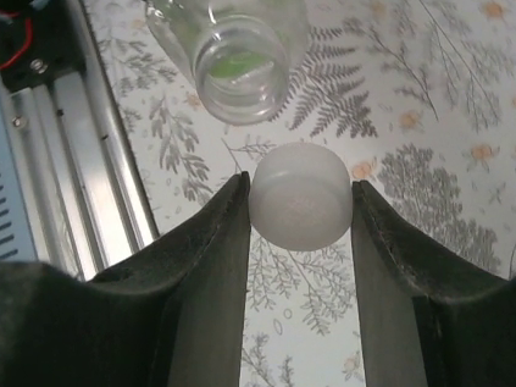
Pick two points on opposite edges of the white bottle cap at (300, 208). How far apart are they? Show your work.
True span ~ 3.3 cm
Edge pixels: (300, 142), (300, 250)
Span in the image = 250 - 142 = 108 px
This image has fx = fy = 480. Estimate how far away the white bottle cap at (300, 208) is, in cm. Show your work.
Depth = focal length * true span / span in the image = 480 * 3.3 / 108 = 14.7 cm
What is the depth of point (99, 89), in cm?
41.8
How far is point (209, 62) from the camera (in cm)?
15.9
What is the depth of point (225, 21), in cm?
16.5
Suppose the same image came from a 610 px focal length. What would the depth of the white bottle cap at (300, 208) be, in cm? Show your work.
Depth = focal length * true span / span in the image = 610 * 3.3 / 108 = 18.6 cm
